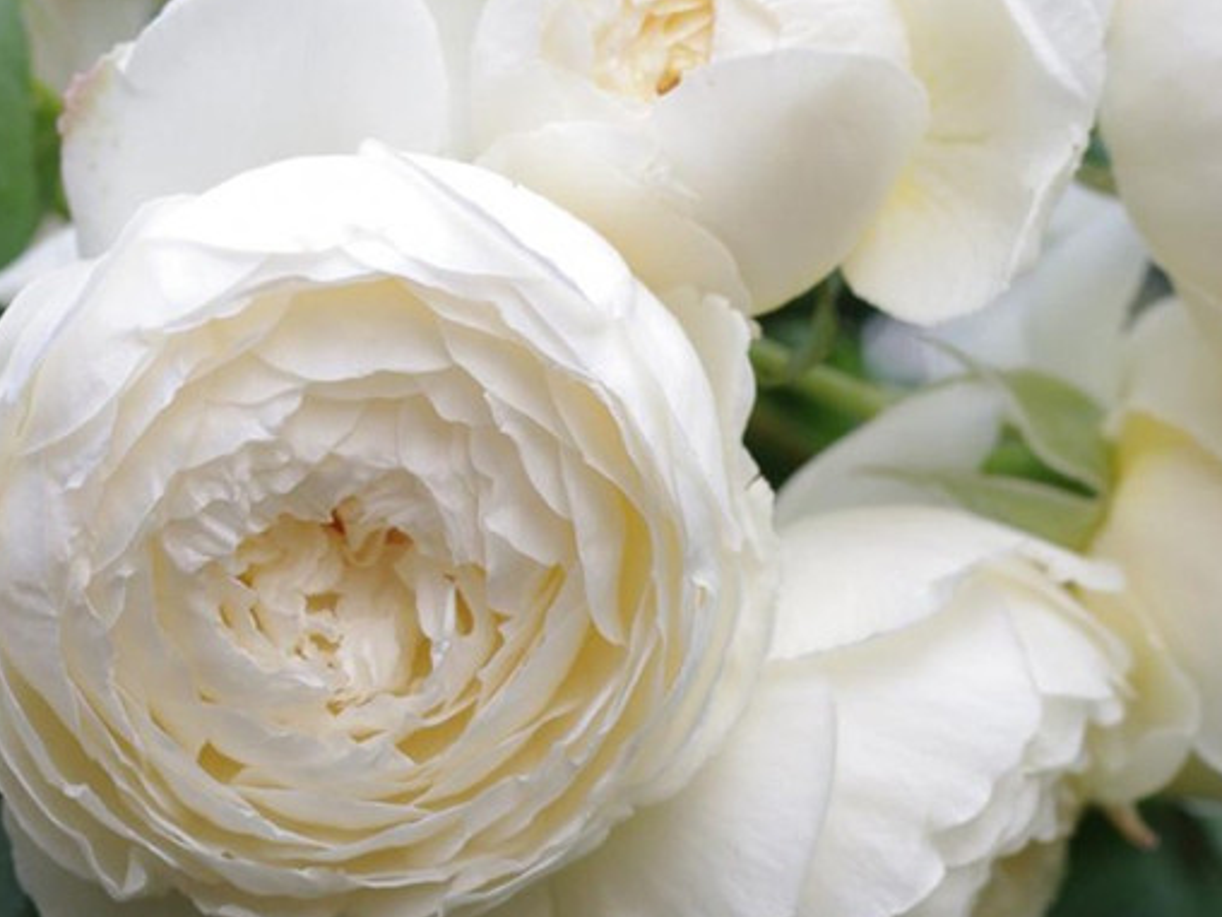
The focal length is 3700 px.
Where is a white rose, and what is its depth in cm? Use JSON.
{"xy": [364, 595], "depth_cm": 35.7}
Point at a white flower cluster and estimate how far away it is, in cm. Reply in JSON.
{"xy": [554, 273], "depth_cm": 34.2}
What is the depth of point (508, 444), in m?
0.349
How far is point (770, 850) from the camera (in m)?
0.355
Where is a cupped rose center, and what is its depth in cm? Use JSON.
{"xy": [340, 605], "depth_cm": 35.7}
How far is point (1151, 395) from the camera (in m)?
0.414
